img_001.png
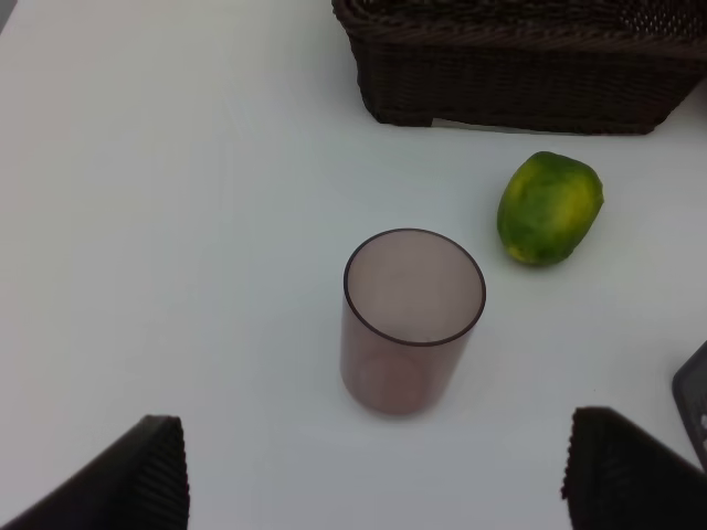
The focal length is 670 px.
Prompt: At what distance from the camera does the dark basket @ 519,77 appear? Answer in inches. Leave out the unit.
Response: 19.2

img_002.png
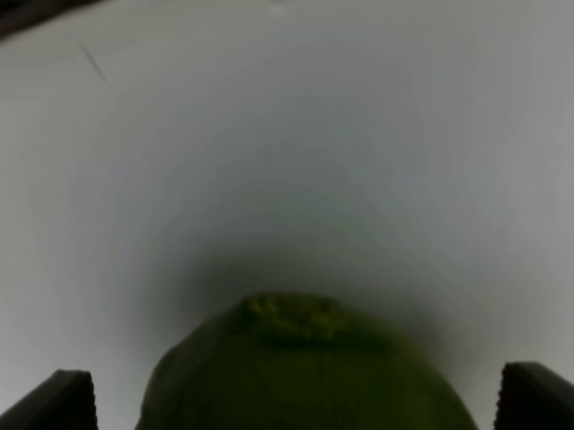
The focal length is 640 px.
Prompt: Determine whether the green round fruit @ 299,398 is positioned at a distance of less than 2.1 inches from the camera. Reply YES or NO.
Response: NO

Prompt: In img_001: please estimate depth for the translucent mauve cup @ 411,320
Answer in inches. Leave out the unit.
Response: 15.2

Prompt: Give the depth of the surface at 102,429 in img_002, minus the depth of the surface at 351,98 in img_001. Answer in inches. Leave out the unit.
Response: -15.6

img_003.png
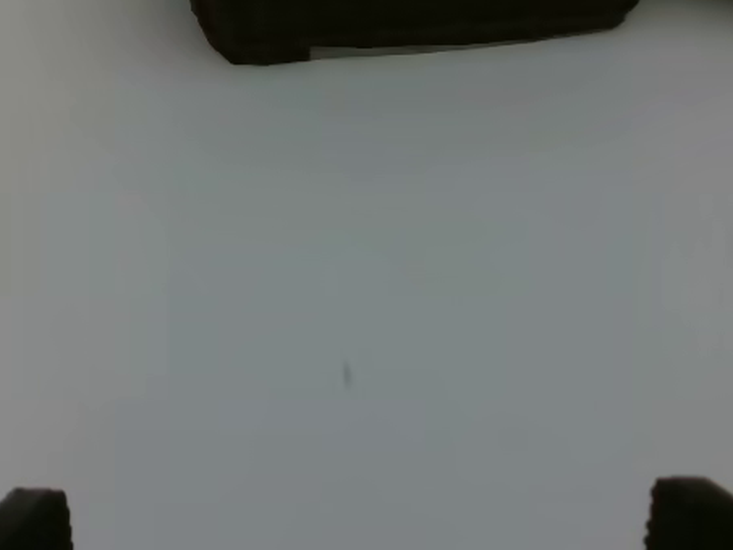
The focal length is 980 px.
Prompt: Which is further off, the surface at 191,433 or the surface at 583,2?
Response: surface at 583,2

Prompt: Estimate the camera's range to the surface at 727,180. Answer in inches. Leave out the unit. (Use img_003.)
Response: 20.0

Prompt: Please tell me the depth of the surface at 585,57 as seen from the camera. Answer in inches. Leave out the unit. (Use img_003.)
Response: 21.9

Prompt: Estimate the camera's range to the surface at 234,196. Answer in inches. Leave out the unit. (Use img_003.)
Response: 18.9

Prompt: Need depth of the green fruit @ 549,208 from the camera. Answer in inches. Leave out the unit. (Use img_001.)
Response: 16.8

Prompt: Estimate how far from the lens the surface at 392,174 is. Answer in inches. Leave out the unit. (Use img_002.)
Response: 5.8

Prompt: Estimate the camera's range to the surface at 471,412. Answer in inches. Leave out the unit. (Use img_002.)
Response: 6.0

